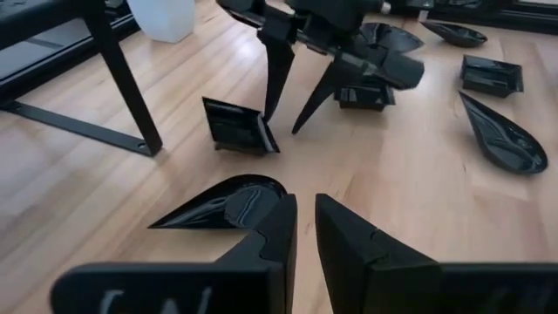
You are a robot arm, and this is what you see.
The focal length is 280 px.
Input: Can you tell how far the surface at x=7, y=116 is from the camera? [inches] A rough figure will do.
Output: 12
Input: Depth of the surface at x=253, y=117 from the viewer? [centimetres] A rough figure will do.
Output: 26
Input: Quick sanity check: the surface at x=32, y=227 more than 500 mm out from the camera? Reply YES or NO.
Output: NO
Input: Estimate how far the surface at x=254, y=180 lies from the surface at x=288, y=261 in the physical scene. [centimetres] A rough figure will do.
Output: 16
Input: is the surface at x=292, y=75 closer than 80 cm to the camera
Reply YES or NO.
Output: YES
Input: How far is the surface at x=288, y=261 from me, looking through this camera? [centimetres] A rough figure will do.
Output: 7
